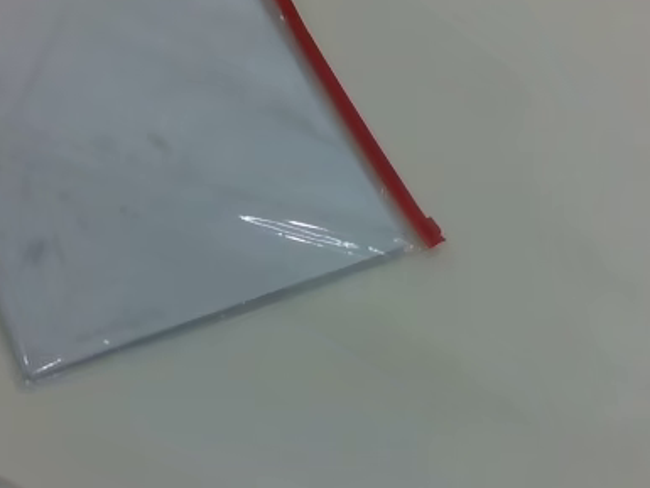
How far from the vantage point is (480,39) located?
668mm

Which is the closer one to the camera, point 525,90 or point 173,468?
point 173,468

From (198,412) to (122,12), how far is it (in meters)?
0.274

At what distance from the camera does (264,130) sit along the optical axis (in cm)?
60.2

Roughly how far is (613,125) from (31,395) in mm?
380

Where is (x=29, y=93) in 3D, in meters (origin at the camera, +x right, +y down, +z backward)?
(-0.169, -0.086, -0.594)

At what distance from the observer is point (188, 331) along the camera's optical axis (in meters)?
0.520

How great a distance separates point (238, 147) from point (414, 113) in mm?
110

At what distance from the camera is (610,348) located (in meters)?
0.547

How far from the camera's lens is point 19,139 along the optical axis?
0.575m

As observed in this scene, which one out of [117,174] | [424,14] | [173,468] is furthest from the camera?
[424,14]

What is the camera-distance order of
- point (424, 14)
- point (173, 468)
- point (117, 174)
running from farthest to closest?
point (424, 14) > point (117, 174) > point (173, 468)

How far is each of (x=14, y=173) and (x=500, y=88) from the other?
296mm

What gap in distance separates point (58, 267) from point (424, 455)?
0.211 metres

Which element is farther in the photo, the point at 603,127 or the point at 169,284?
the point at 603,127

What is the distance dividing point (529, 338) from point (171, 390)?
0.190 meters

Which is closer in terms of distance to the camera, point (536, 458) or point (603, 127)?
point (536, 458)

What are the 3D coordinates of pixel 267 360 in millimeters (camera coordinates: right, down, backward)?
(-29, 59, -516)

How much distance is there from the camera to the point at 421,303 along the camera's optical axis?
54.9 cm

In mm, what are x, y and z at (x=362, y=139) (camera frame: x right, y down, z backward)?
(22, -61, -606)

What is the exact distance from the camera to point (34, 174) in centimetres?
56.3

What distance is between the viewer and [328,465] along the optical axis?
0.488 meters

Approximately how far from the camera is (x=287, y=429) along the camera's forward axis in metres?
0.496
